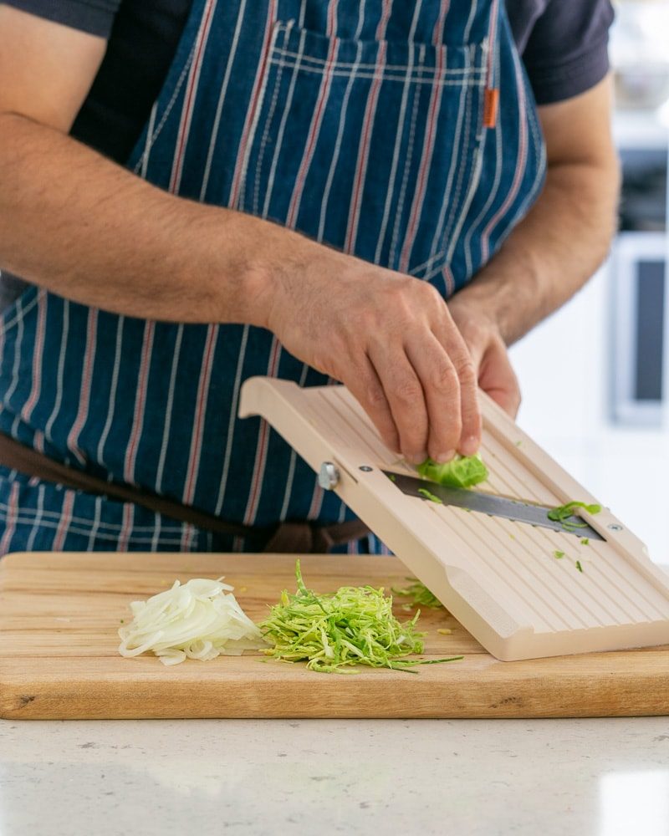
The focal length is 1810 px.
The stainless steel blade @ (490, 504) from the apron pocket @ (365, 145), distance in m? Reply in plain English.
It's about 0.236 m.

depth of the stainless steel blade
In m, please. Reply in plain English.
That's 0.954 m.

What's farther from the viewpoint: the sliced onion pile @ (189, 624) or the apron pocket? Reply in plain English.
The apron pocket is deeper.

